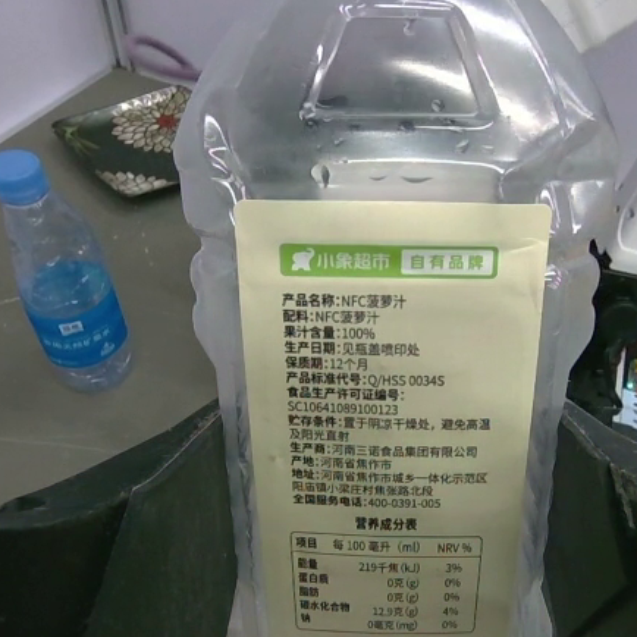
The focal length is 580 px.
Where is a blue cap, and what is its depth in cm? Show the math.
Location: (13, 172)
Edge pixels: (5, 151), (26, 204)
Apparent size = sqrt((26 - 5)^2 + (204 - 151)^2) = 57 px
Actual size: about 3.6 cm
Depth = focal length * actual size / apparent size = 580 * 3.6 / 57 = 36.6 cm
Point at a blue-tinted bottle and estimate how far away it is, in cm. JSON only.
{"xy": [65, 285], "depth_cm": 41.0}
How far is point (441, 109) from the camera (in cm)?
9.1
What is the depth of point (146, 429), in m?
0.490
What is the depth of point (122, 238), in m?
0.632
